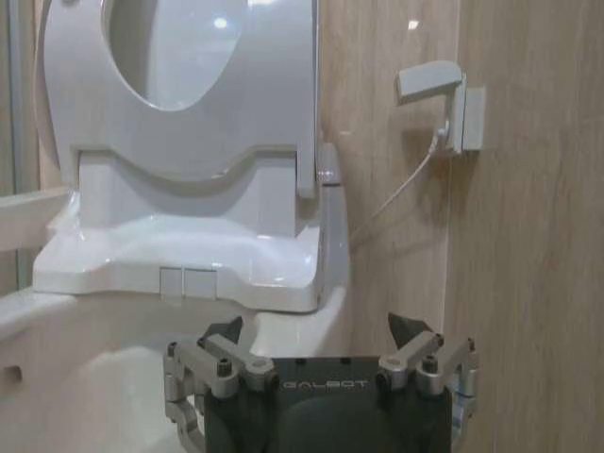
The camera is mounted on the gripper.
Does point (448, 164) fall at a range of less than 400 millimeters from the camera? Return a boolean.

False

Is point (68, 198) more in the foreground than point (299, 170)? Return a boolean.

False

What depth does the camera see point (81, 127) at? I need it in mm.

426

